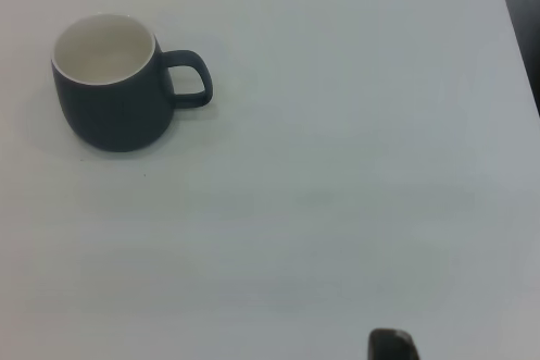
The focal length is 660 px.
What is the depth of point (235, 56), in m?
0.643
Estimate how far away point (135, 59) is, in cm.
56.1
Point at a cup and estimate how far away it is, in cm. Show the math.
Position in the image: (118, 99)
Opposite edges: (83, 18), (163, 131)
Size in the image = √((163 − 83)² + (131 − 18)²) = 138 px
Physical size ≈ 11.4 cm
Depth = focal length × physical size / size in the image = 660 × 11.4 / 138 = 54.5 cm
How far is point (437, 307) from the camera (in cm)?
50.7
